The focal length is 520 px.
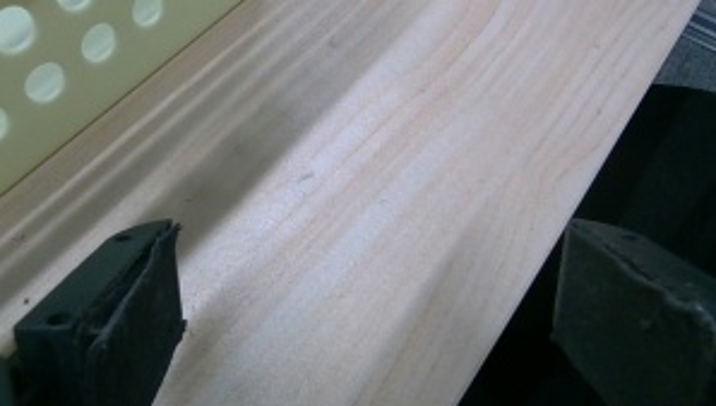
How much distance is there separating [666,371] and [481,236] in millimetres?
61

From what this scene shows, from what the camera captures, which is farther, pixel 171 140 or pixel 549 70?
pixel 549 70

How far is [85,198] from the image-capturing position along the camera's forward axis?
121mm

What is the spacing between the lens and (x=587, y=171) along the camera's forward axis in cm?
14.1

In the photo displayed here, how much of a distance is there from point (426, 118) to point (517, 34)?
4.5 centimetres

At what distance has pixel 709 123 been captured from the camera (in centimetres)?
27.9

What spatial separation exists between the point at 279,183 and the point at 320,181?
0.01m

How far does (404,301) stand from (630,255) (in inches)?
1.99

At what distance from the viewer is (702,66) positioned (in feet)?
3.96

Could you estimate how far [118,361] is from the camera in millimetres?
65

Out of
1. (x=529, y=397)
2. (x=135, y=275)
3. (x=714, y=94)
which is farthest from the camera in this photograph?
(x=714, y=94)

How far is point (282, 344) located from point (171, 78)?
0.08 m

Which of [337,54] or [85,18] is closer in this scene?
[85,18]

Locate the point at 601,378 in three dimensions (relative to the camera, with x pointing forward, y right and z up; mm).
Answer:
(85, 39, -28)

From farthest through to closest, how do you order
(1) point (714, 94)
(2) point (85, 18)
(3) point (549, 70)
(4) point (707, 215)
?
(1) point (714, 94) > (4) point (707, 215) > (3) point (549, 70) > (2) point (85, 18)

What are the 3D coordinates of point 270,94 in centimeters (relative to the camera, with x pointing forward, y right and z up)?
(14.1, -2.4, 2.9)

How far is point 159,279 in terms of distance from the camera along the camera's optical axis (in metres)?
0.08

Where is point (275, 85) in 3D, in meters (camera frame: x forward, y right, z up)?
(0.143, -0.023, 0.032)

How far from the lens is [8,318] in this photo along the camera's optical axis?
0.349 feet

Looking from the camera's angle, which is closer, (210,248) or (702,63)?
(210,248)

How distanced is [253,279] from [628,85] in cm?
12.1

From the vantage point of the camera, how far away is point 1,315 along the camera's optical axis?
106 mm

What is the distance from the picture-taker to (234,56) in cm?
14.6
